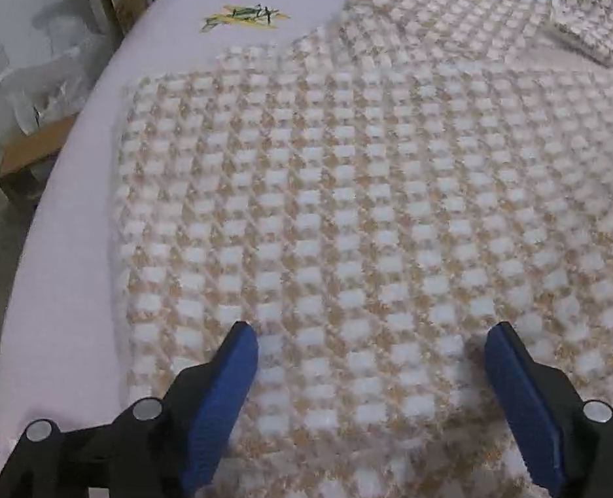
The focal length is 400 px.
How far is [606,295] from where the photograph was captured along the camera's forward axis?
0.337ft

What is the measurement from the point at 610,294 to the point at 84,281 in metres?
0.204

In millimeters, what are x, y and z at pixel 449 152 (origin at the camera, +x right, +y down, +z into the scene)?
(57, -39, 152)

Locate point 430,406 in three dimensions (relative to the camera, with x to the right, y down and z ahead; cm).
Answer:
(3.4, 4.5, 10.3)

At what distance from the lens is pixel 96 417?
0.413 ft

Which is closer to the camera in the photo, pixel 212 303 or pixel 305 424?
pixel 305 424

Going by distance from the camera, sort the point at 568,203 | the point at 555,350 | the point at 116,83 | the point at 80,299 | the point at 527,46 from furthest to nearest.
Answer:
the point at 116,83 → the point at 527,46 → the point at 80,299 → the point at 568,203 → the point at 555,350

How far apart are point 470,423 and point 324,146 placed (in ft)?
0.382

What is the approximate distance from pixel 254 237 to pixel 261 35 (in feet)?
0.592

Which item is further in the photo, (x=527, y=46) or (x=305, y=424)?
(x=527, y=46)

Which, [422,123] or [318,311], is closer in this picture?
[318,311]

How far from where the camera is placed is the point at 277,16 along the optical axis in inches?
10.46

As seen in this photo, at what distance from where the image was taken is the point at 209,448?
0.080m

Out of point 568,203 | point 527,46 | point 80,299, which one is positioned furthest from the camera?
point 527,46

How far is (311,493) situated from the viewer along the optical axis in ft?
0.334

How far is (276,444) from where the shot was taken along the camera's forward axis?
0.104 m

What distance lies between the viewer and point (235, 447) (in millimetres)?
105

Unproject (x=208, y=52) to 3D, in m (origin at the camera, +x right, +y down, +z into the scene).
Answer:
(-0.070, -0.130, 0.243)

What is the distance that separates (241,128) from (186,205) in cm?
4.2

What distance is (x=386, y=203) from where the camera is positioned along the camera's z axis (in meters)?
0.141

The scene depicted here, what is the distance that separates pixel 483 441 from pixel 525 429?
0.031 m

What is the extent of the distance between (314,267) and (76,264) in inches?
4.51

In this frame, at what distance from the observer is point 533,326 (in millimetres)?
107
